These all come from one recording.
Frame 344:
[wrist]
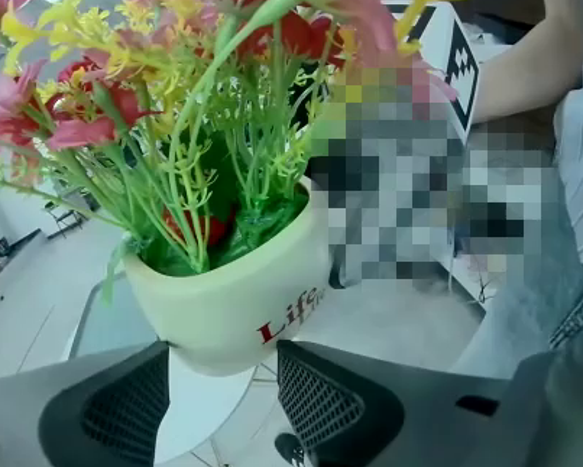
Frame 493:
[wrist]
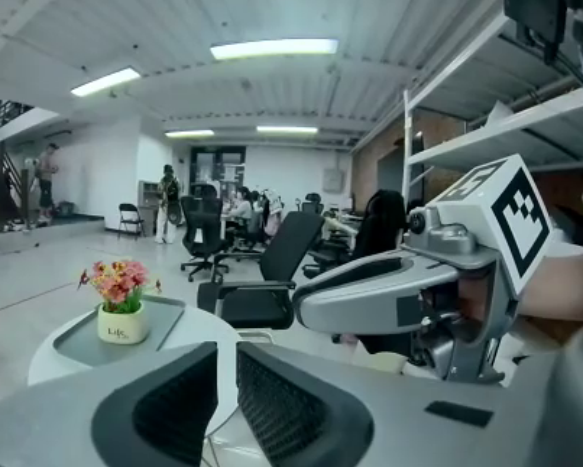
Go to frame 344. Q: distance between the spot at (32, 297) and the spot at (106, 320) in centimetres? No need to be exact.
about 299 cm

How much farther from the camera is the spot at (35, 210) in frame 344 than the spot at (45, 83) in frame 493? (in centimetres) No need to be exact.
85 cm

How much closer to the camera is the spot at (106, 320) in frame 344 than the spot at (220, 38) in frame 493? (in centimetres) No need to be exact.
158 cm

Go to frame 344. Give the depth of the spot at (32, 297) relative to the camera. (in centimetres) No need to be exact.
about 143 cm

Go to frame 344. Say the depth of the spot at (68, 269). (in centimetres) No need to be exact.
about 186 cm

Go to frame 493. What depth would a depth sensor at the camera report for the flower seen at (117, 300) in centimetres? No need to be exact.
about 33 cm

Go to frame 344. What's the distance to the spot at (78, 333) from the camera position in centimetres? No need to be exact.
about 33 cm

